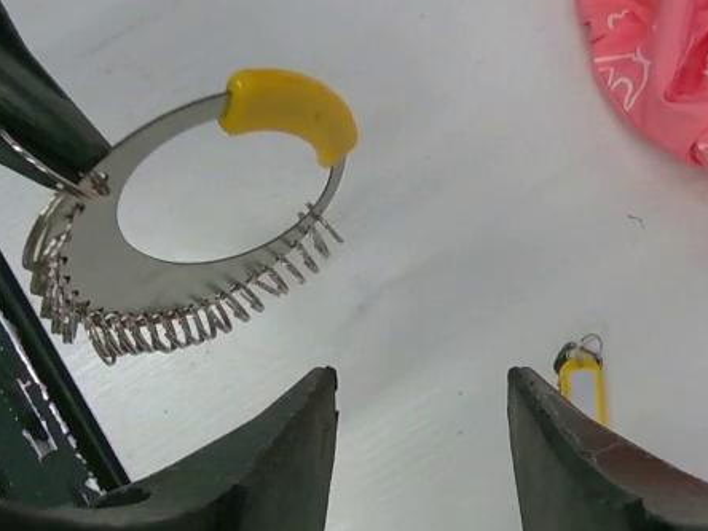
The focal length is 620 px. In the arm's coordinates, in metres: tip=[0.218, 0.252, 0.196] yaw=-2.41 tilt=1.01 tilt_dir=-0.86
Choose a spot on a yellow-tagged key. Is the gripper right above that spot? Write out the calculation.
Yellow-tagged key: at (584, 385)
Going straight down, the gripper lands at: (418, 382)
Gap right in the picture ≈ 0.089 m
Gap up in the picture ≈ -0.002 m
Picture right, in the arm's axes = (cos(yaw), sin(yaw)) = (cos(-2.41), sin(-2.41)) = (-0.744, -0.668)
Picture up, in the arm's axes = (-sin(yaw), cos(yaw)) = (0.668, -0.744)
Move = gap right × picture right + gap up × picture up = 0.089 × (-0.744, -0.668) + (-0.002) × (0.668, -0.744) = (-0.068, -0.058) m
New position = tip + move = (0.218, 0.252) + (-0.068, -0.058) = (0.150, 0.194) m
Distance to move = √((-0.068)² + (-0.058)²) = 0.089 m
Lined up (within 0.02 m)? 0.089 ≥ 0.02, so no
